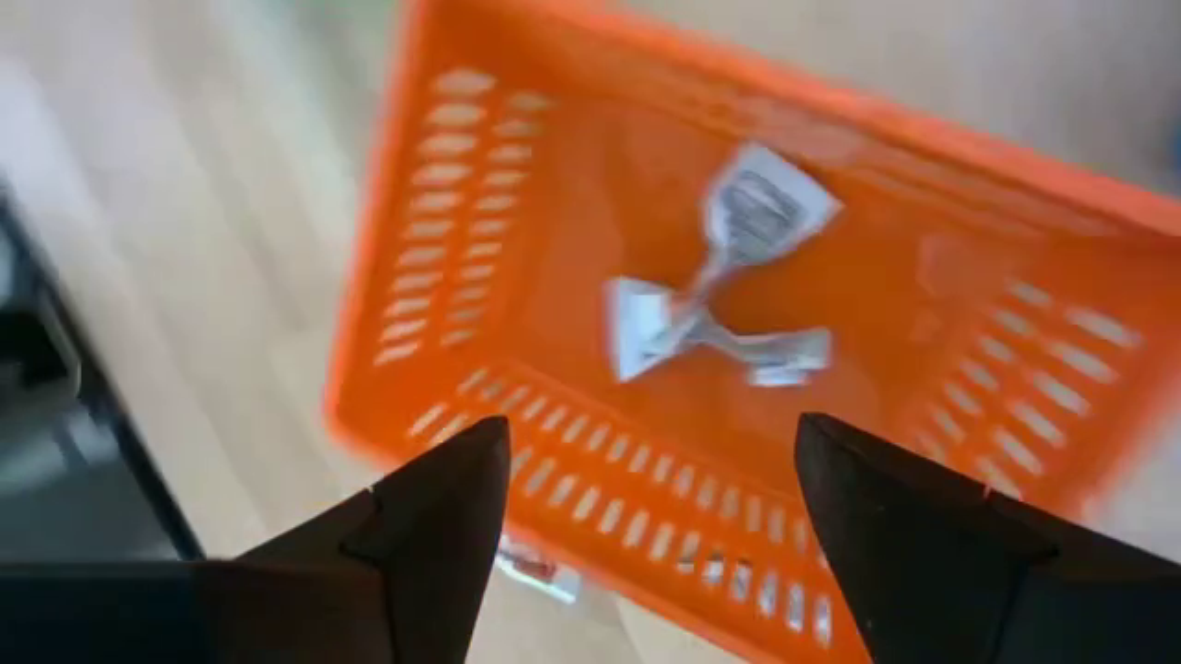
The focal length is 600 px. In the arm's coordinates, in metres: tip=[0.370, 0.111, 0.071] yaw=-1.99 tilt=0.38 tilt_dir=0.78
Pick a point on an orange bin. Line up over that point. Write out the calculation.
Orange bin: pixel (552, 220)
Going straight down, the gripper lands at: (710, 352)
Error right in the picture: about -0.047 m
Error up in the picture: about 0.036 m
Picture right, in the arm's axes = (cos(yaw), sin(yaw)) = (cos(-1.99), sin(-1.99)) = (-0.407, -0.913)
Picture up, in the arm's axes = (-sin(yaw), cos(yaw)) = (0.913, -0.407)
Move = error right * picture right + error up * picture up = -0.047 * (-0.407, -0.913) + 0.036 * (0.913, -0.407) = (0.052, 0.028) m
Target = tip + move = (0.370, 0.111) + (0.052, 0.028) = (0.422, 0.139) m
Distance to move = sqrt(0.052^2 + 0.028^2) = 0.059 m
Already lined up (within 0.02 m)? 0.059 >= 0.02, so no
